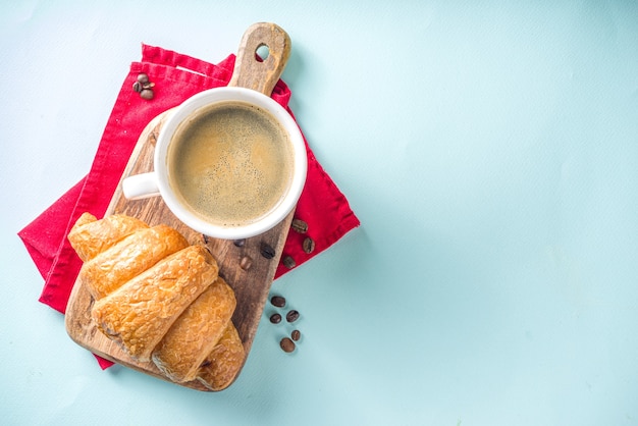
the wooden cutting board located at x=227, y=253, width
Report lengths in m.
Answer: About 0.13m.
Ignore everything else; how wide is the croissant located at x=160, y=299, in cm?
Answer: That'd be about 9cm.
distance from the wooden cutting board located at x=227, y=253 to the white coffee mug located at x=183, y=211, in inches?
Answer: Around 3in, point to point.
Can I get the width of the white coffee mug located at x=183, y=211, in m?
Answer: I'd put it at 0.10m.
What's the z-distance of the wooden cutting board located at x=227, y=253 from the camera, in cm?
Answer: Close to 63cm.
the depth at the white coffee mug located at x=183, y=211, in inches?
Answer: Roughly 22in.
